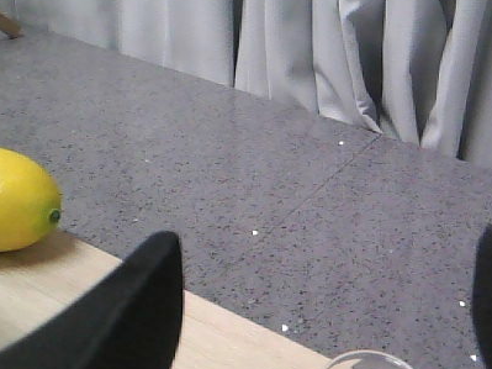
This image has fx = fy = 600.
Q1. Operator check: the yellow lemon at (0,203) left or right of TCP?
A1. Left

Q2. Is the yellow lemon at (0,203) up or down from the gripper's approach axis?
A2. Down

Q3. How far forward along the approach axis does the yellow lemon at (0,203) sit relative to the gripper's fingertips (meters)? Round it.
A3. 0.22 meters

